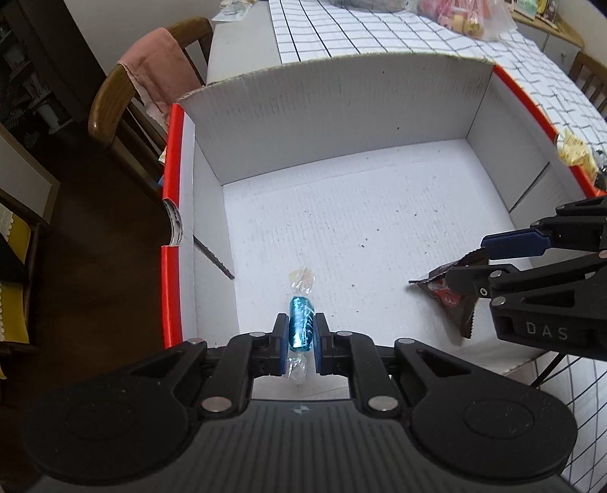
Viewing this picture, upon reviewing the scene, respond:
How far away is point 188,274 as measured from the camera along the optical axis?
0.135 meters

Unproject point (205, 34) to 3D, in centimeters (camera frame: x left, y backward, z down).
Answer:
(23.6, -52.2, -54.5)

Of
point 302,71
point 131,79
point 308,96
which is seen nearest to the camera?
point 302,71

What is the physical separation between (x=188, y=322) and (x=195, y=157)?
0.132 m

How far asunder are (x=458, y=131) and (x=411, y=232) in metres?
0.138

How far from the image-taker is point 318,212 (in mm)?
244

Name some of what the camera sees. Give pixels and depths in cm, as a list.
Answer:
- white box (342, 95): 20.0 cm
- brown snack packet (452, 300): 17.9 cm
- blue candy (301, 328): 13.5 cm

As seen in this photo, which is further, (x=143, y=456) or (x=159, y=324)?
(x=159, y=324)

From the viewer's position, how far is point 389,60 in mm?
173

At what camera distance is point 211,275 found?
6.96 inches

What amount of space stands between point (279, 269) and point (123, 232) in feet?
4.055

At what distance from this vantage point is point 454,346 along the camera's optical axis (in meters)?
0.187

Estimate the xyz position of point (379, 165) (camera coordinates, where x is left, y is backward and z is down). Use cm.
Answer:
(-7.7, -25.7, -8.4)

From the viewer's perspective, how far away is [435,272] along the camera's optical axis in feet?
0.634

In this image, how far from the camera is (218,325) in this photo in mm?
165

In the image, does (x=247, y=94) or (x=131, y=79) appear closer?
(x=247, y=94)

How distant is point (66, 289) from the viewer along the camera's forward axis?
1066 mm

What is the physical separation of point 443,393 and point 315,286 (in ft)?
0.534
